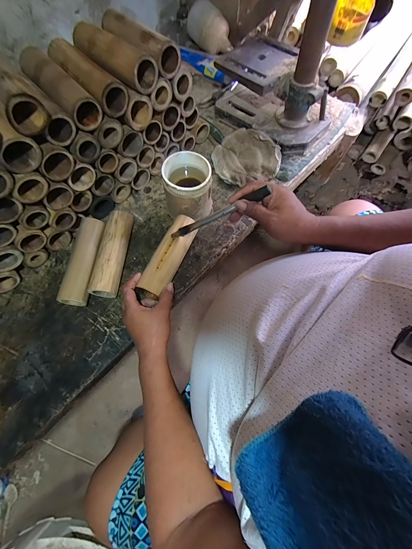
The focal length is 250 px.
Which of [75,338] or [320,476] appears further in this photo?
[75,338]

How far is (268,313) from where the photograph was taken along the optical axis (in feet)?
0.96

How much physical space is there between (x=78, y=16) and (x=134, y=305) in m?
0.77

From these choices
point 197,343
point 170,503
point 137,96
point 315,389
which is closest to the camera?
point 315,389

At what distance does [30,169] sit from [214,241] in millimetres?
347

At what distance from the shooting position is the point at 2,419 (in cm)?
42.7

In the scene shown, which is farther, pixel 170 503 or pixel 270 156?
pixel 270 156

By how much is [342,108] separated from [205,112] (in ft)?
1.22

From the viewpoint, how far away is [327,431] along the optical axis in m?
0.16

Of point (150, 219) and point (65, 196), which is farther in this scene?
point (150, 219)

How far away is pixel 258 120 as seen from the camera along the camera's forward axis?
0.62 m

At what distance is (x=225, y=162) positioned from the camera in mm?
616

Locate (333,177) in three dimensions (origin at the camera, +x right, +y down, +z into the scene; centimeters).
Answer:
(50.6, -38.4, 97.2)

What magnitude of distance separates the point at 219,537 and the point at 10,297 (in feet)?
1.76

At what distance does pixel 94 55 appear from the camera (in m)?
0.43

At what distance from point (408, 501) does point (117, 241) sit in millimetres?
504

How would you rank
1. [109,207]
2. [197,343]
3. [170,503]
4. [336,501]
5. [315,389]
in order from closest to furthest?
[336,501] < [315,389] < [170,503] < [197,343] < [109,207]

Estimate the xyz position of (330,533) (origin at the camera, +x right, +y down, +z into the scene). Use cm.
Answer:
(6.4, 13.4, 12.7)

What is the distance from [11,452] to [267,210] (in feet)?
1.89

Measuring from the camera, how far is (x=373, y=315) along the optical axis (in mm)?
237

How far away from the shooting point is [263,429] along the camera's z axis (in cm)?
22.4

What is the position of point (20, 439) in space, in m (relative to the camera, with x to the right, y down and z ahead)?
(-0.315, 0.281, 0.417)

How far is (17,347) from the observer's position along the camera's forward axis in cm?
46.9
